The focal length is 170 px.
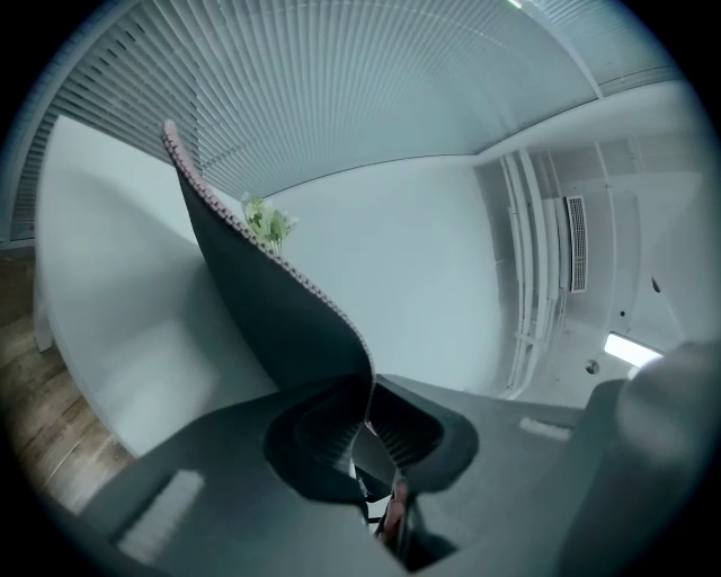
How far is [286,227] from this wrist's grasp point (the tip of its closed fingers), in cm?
40.7

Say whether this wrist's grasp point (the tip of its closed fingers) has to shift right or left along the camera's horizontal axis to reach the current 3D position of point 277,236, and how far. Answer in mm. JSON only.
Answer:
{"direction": "left", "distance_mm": 215}

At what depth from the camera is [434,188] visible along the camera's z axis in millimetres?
1101

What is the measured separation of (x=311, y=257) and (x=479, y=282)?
144.2cm

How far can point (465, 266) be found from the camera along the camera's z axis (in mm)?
1308

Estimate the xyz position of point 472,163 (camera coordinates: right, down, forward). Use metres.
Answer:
(0.947, -1.067, 1.094)

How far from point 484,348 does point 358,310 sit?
58.56 inches

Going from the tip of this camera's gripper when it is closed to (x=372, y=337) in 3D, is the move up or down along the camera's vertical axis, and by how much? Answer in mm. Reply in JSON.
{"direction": "down", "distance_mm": 289}

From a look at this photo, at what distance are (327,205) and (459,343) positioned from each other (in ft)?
5.123

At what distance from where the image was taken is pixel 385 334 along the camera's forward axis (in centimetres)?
119.7

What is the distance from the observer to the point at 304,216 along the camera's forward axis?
0.897 meters

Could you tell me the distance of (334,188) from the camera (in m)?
0.897

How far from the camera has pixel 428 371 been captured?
1.371m

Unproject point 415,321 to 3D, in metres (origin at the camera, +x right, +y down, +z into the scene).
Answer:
(0.411, 0.248, 1.246)

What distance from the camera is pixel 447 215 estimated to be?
1182mm

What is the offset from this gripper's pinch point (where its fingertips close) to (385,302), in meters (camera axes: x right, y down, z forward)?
(0.161, 0.038, 1.038)

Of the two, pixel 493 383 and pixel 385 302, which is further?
pixel 493 383

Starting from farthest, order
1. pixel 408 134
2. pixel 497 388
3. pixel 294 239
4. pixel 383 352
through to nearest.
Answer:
1. pixel 497 388
2. pixel 383 352
3. pixel 294 239
4. pixel 408 134

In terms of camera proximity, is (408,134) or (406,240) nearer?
(408,134)

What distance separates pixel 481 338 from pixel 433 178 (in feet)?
5.094

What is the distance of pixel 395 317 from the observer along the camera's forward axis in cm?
119.3

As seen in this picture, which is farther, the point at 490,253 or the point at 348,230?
the point at 490,253

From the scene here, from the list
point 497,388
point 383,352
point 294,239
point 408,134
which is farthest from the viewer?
point 497,388

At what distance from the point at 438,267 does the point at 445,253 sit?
13.2 centimetres

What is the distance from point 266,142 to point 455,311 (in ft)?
5.244

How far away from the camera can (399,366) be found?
4.208 feet

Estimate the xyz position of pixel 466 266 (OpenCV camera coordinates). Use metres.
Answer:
(0.906, -0.195, 1.312)
